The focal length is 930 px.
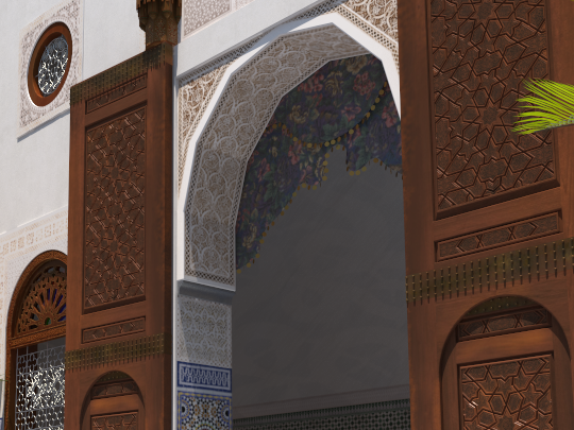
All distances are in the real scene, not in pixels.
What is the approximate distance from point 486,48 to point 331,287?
3.53m

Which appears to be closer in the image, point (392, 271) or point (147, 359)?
point (147, 359)

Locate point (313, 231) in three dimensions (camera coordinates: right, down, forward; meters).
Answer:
(0.17, 0.12, 6.27)

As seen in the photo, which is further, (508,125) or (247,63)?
(247,63)

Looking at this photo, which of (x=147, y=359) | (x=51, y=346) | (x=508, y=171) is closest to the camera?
(x=508, y=171)

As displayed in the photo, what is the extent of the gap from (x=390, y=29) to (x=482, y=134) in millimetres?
567

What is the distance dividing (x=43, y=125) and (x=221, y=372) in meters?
1.59

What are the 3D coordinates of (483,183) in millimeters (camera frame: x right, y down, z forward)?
(518, -79, 2539)

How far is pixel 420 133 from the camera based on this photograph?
2.72 meters

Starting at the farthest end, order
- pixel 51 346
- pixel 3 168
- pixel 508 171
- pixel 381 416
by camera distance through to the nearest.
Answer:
pixel 51 346, pixel 381 416, pixel 3 168, pixel 508 171

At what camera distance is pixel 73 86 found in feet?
13.2

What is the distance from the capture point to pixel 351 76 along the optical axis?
344 centimetres

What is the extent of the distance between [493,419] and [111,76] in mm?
2234

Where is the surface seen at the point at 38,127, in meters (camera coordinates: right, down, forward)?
(-1.15, -0.40, 4.41)

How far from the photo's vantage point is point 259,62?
136 inches

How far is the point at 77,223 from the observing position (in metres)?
3.82

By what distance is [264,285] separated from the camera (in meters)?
6.48

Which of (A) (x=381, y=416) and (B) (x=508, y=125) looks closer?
(B) (x=508, y=125)

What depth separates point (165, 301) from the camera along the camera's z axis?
339 cm

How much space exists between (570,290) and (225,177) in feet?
5.50

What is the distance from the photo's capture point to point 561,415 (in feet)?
7.30

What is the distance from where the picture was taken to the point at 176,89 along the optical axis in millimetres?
3690

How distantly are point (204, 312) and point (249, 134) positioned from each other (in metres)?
0.70
